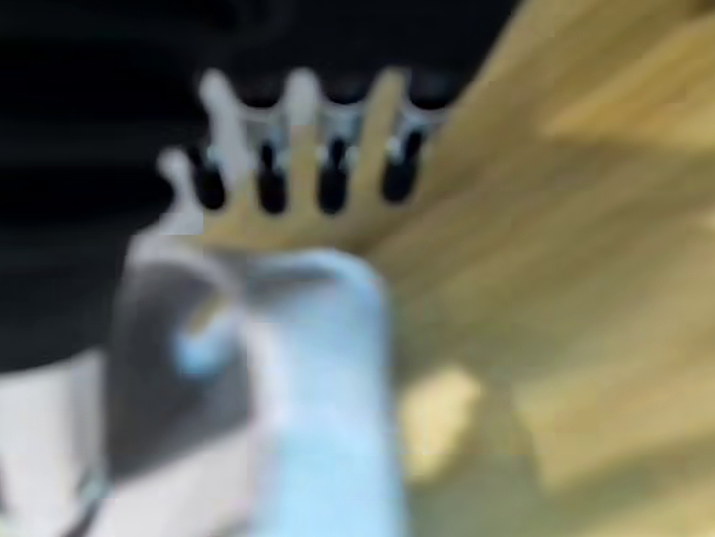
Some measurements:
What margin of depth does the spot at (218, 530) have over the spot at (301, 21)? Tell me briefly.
Around 7 cm deeper.
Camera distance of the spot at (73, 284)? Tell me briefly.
Looks like 7 cm.
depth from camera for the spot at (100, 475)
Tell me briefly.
I'd estimate 11 cm.
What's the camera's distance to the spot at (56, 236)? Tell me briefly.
Approximately 6 cm.
